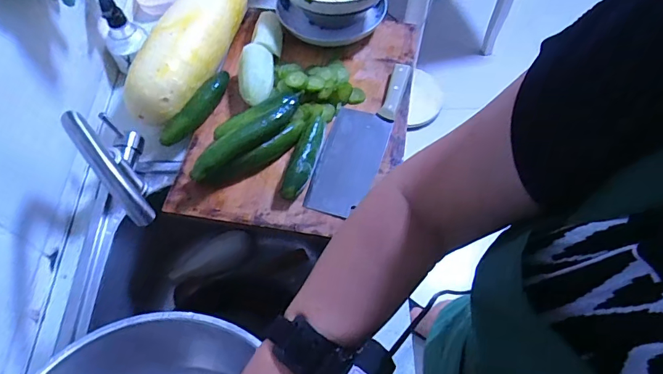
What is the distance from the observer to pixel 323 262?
0.366 m

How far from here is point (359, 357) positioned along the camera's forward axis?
353mm

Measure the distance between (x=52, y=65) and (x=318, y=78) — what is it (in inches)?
14.68

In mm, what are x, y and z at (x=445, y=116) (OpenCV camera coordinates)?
(445, -273, 1735)

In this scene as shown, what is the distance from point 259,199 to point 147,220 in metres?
0.172

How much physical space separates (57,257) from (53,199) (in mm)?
80

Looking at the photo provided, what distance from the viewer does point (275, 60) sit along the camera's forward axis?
0.757 m

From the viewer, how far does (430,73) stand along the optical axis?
5.814 feet

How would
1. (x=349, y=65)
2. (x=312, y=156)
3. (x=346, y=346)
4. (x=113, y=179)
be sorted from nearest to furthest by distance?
(x=346, y=346) → (x=113, y=179) → (x=312, y=156) → (x=349, y=65)

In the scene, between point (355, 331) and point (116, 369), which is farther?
point (116, 369)

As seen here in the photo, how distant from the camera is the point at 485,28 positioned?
171.4 cm

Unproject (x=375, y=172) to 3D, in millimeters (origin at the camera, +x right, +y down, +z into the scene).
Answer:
(63, -21, 646)

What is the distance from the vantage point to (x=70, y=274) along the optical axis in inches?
23.90

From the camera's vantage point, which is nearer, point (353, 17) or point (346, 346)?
point (346, 346)

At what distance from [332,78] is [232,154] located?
0.215 meters

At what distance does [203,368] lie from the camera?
0.564 meters

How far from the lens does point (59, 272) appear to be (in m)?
0.604

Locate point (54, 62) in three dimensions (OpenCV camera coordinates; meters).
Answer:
(-0.380, -0.170, 0.608)

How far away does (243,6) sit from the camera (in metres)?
0.807

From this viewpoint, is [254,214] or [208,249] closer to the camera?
[254,214]

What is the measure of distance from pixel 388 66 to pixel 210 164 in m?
0.350

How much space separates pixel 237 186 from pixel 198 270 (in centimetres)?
23.8

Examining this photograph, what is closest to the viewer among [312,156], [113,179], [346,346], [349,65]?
[346,346]
